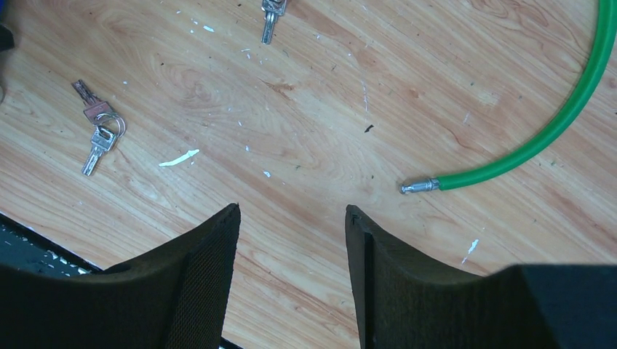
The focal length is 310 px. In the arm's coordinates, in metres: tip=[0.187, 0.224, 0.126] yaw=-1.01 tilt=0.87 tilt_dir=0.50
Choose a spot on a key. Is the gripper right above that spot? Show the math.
Key: pixel (103, 137)
Going straight down, the gripper lands at: (289, 196)
Gap right in the image ≈ -0.146 m
Gap up in the image ≈ 0.047 m
Image right, in the arm's axes = (cos(yaw), sin(yaw)) = (cos(-1.01), sin(-1.01)) = (0.532, -0.847)
Image up, in the arm's axes = (-sin(yaw), cos(yaw)) = (0.847, 0.532)
Move = gap right * image right + gap up * image up = -0.146 * (0.532, -0.847) + 0.047 * (0.847, 0.532) = (-0.038, 0.149) m
New position = tip + move = (0.187, 0.224) + (-0.038, 0.149) = (0.149, 0.373) m
Distance to move = sqrt((-0.038)^2 + 0.149^2) = 0.154 m
Lined up (within 0.02 m)? 0.154 >= 0.02, so no
